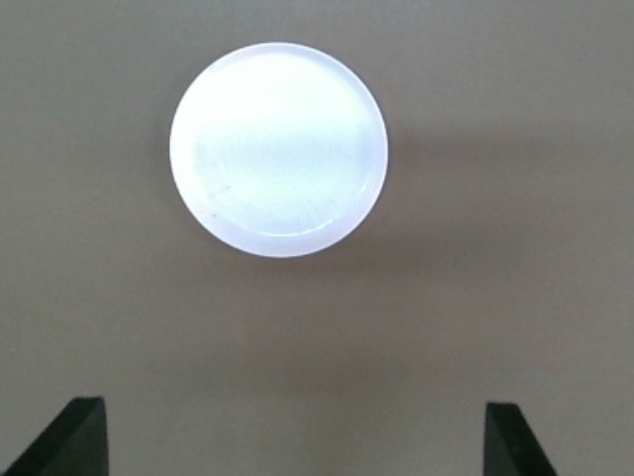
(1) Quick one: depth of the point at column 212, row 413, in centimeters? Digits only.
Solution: 64.2
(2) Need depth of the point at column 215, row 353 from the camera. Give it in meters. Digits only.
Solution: 0.623
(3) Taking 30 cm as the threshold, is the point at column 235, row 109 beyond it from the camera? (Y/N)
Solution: Y
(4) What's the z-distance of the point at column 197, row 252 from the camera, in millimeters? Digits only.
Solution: 593
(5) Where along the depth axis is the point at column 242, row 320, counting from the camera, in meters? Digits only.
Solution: 0.612
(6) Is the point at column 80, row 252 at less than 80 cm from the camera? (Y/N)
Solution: Y
